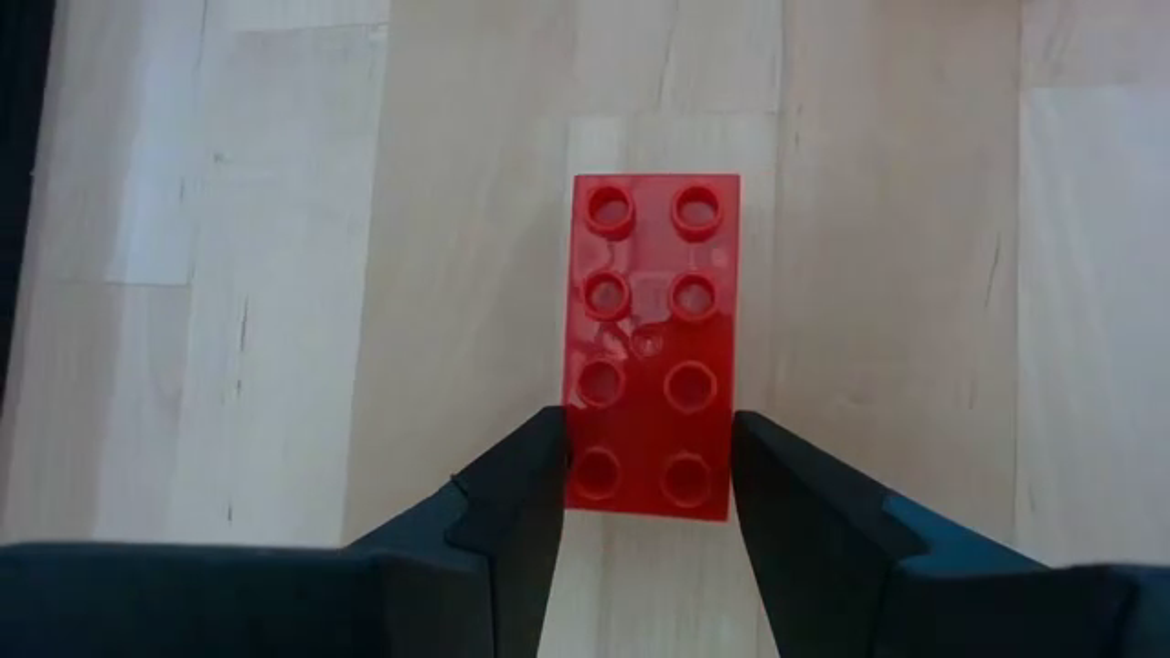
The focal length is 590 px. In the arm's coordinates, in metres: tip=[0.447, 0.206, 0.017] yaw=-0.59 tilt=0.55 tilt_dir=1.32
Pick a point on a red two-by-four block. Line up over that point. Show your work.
Red two-by-four block: pixel (657, 348)
Where the gripper would land: (645, 438)
Offset right in the image: about 0.003 m
Offset up in the image: about 0.015 m
Image right, in the arm's axes = (cos(yaw), sin(yaw)) = (cos(-0.59), sin(-0.59)) = (0.831, -0.556)
Image up, in the arm's axes = (-sin(yaw), cos(yaw)) = (0.556, 0.831)
Move = offset right * image right + offset up * image up = 0.003 * (0.831, -0.556) + 0.015 * (0.556, 0.831) = (0.011, 0.011) m
New position = tip + move = (0.447, 0.206) + (0.011, 0.011) = (0.458, 0.217) m
Length of the move = sqrt(0.011^2 + 0.011^2) = 0.016 m
Lined up before the move (within 0.02 m)? 0.016 < 0.02, so yes
